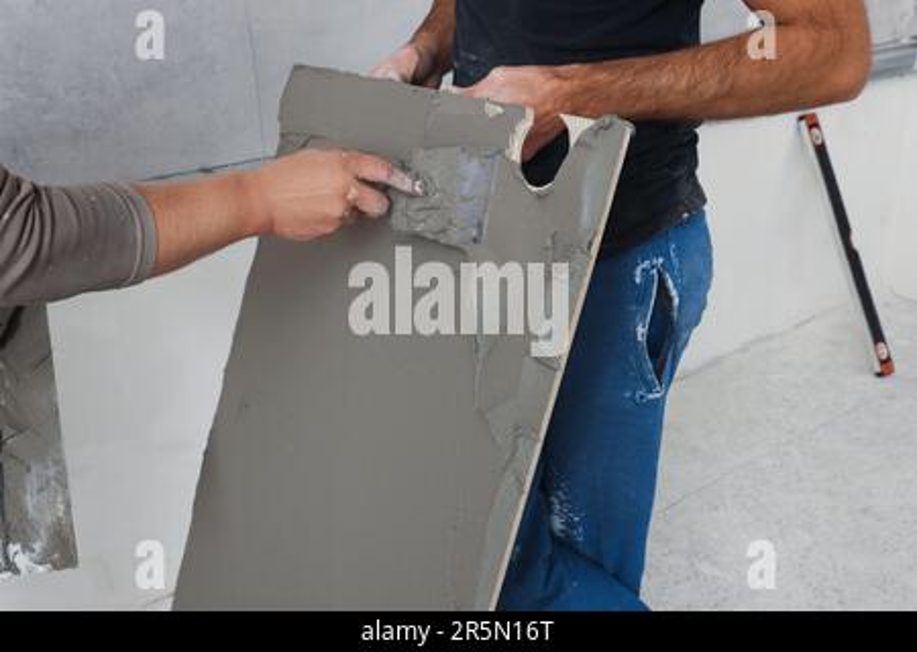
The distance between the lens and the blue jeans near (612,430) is 6.7 feet.
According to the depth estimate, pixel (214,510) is 6.9 feet from the camera.
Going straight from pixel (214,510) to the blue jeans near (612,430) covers 1.8 feet.
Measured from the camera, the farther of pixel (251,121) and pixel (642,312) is pixel (251,121).
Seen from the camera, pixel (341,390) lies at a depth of 6.3 feet.
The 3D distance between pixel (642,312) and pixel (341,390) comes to 1.4 feet.
